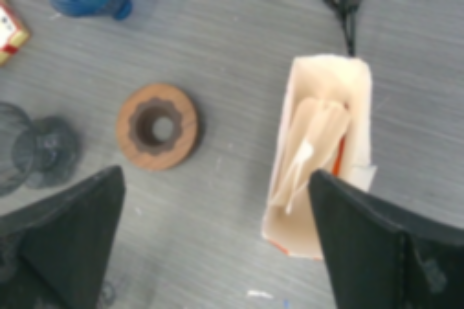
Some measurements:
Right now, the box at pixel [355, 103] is 132 millimeters from the gripper tips.
